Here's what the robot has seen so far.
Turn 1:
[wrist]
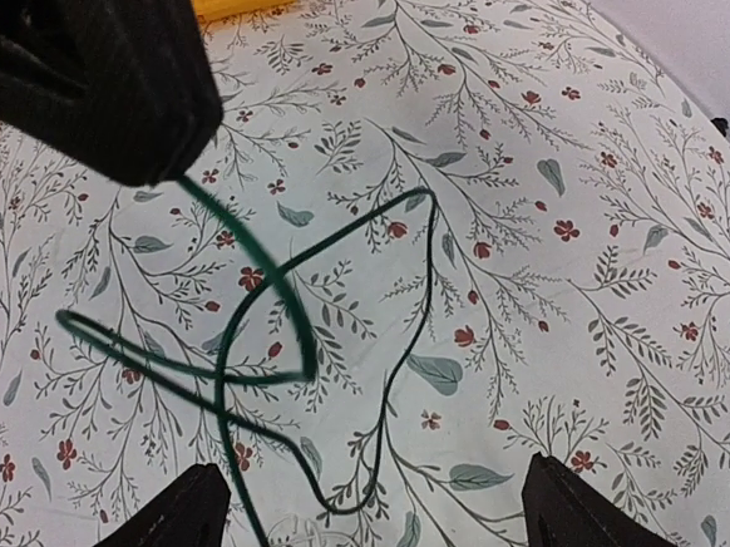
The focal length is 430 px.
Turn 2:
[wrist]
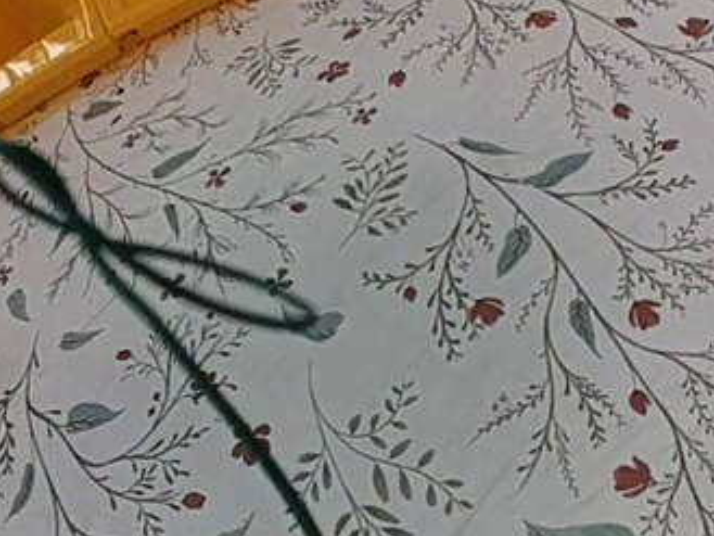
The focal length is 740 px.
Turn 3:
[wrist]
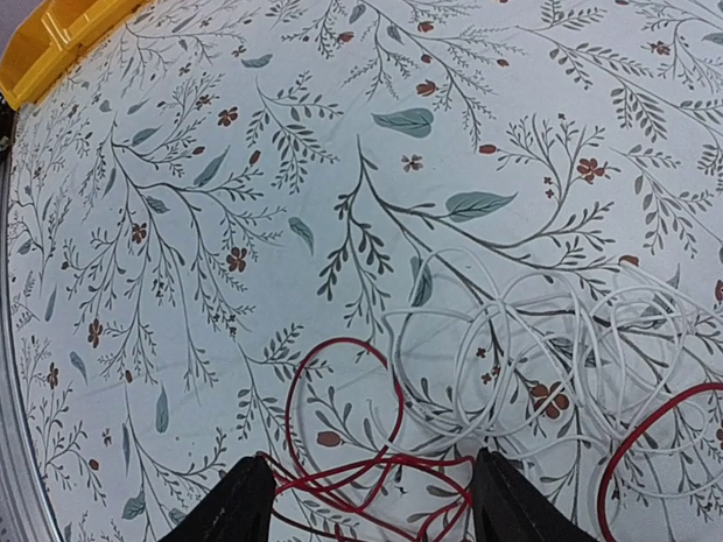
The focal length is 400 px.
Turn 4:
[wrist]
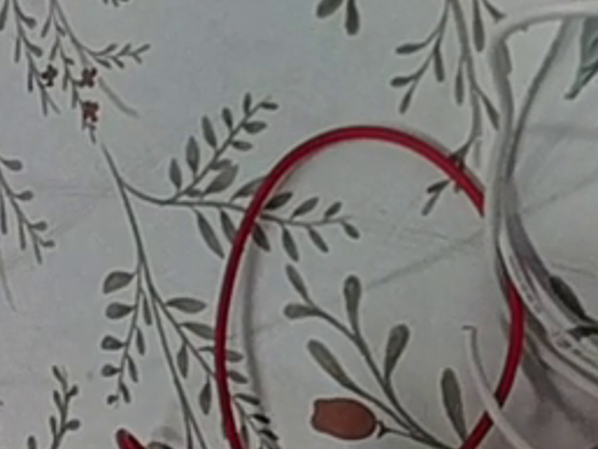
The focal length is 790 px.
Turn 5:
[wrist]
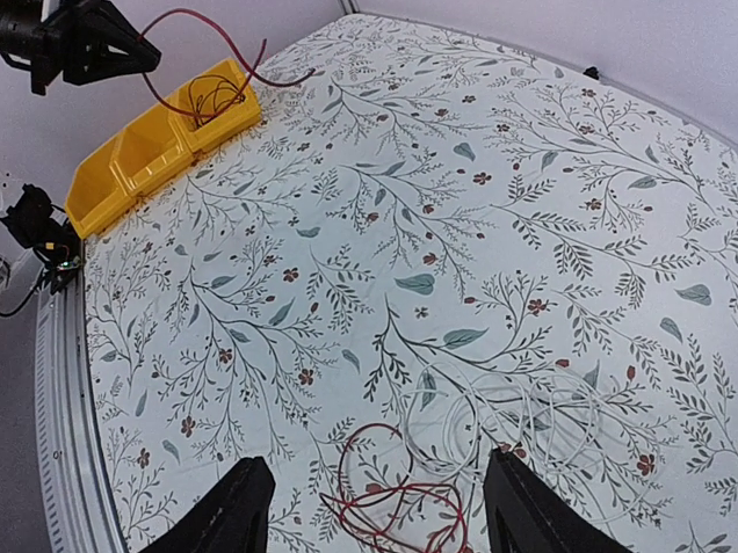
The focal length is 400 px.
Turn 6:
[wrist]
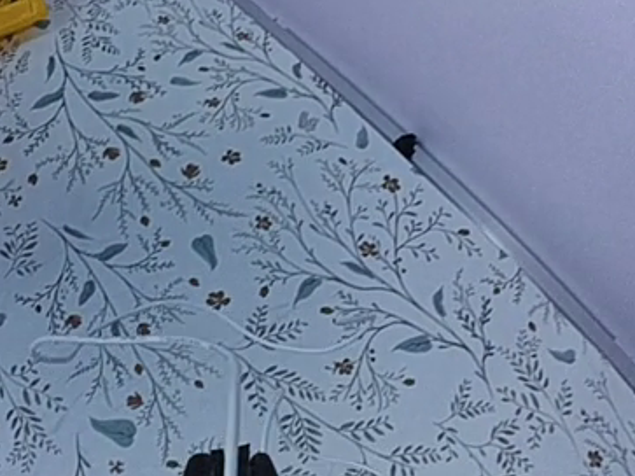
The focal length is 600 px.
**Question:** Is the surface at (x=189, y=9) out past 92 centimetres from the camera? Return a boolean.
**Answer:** False

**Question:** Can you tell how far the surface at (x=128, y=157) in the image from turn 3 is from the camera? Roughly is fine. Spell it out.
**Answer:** Twenty-six centimetres.

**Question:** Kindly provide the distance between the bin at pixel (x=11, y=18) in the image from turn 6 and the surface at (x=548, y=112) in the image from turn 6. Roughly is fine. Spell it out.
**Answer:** Fifty-three centimetres.

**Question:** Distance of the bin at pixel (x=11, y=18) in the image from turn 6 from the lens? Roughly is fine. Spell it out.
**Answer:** Fifty-three centimetres.

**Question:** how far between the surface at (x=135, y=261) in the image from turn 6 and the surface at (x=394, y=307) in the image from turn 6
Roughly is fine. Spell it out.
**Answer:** Twenty-one centimetres.

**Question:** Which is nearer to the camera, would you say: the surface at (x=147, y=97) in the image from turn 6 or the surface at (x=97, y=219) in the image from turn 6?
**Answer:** The surface at (x=97, y=219) in the image from turn 6.

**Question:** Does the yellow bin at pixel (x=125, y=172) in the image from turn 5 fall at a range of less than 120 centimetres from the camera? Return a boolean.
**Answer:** True

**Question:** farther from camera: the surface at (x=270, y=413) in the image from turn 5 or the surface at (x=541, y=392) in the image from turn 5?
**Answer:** The surface at (x=270, y=413) in the image from turn 5.

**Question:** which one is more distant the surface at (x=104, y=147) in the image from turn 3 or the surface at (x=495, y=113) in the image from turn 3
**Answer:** The surface at (x=104, y=147) in the image from turn 3.

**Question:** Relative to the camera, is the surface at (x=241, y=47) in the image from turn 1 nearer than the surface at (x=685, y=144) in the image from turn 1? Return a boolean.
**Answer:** False

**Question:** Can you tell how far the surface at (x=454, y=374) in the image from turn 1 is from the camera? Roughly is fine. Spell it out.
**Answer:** Twenty-two centimetres.

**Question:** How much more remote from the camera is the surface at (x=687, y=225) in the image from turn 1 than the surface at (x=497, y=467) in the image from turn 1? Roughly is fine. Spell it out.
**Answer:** Five centimetres.

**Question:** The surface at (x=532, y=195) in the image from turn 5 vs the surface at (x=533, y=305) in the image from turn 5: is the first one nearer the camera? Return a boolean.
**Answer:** False

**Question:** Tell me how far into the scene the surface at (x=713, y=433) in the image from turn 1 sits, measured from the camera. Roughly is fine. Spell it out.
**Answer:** Nineteen centimetres.

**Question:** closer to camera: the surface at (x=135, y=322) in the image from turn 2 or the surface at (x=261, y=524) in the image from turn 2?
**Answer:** The surface at (x=261, y=524) in the image from turn 2.

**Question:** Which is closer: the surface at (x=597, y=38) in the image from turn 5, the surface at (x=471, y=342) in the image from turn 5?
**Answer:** The surface at (x=471, y=342) in the image from turn 5.

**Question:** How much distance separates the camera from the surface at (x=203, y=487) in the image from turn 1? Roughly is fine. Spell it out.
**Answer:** Eight centimetres.

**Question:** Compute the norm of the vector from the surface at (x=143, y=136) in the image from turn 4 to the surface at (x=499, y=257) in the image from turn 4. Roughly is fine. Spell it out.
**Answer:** Seven centimetres.

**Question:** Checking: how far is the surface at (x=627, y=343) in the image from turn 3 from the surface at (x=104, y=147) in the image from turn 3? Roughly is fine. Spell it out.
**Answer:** Thirty-eight centimetres.

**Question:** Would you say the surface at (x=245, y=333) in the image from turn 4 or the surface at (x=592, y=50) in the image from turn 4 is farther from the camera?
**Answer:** The surface at (x=245, y=333) in the image from turn 4.

